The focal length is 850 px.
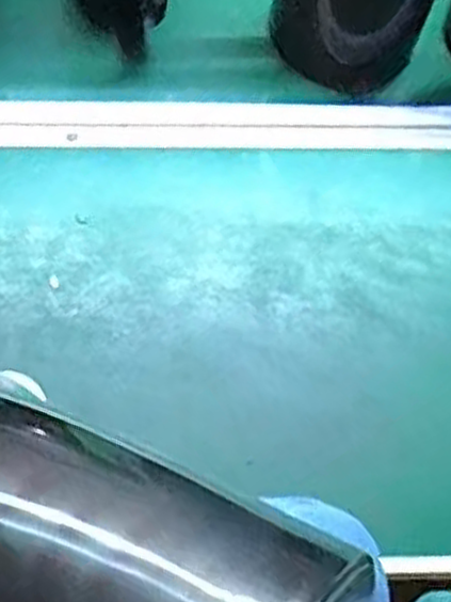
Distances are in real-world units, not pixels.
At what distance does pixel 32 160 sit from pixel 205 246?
15.7 centimetres

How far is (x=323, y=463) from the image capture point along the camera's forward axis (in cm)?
57.0

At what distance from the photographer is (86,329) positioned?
0.60 meters

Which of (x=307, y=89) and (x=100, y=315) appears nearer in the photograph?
(x=100, y=315)

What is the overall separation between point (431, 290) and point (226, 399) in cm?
18.1

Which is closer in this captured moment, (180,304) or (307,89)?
(180,304)

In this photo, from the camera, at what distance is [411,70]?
29.75 inches

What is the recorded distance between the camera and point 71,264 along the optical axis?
2.019ft

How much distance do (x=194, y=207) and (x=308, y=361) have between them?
15.0 cm

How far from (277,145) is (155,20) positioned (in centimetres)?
14.5

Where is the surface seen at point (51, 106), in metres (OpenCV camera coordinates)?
(-0.143, -0.160, 0.685)

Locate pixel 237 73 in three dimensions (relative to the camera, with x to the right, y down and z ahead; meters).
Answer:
(0.010, -0.194, 0.725)

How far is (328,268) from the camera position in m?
0.64

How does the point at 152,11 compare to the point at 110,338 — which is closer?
the point at 110,338

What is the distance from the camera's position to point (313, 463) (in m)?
0.57

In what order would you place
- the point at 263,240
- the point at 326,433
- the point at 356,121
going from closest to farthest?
1. the point at 326,433
2. the point at 263,240
3. the point at 356,121

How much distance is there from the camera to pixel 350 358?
614 mm

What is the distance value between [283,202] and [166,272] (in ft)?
0.38

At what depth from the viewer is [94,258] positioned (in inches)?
24.42

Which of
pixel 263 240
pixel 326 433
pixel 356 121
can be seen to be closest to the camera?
pixel 326 433

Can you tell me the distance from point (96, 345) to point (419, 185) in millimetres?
289

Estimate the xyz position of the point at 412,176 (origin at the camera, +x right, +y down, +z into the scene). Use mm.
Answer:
(148, -99, 692)

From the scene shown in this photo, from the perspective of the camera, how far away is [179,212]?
652 millimetres
